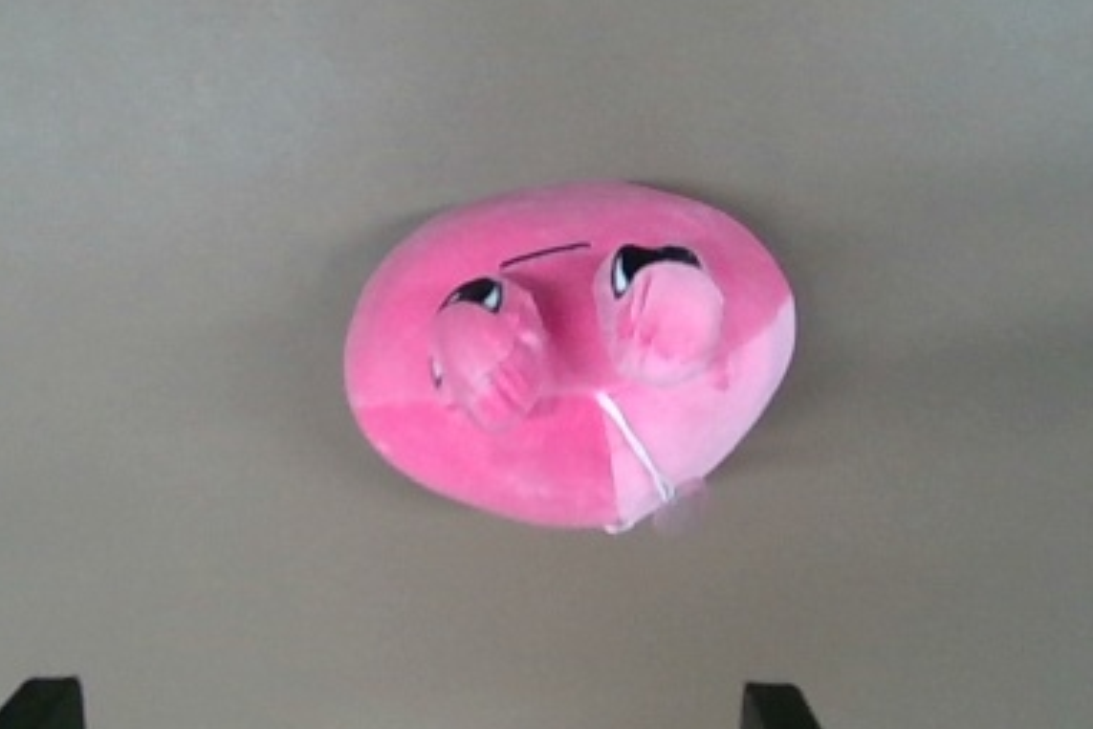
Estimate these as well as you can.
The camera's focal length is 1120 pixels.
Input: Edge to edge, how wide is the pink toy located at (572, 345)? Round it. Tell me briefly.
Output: Edge to edge, the pink toy located at (572, 345) spans 7 inches.
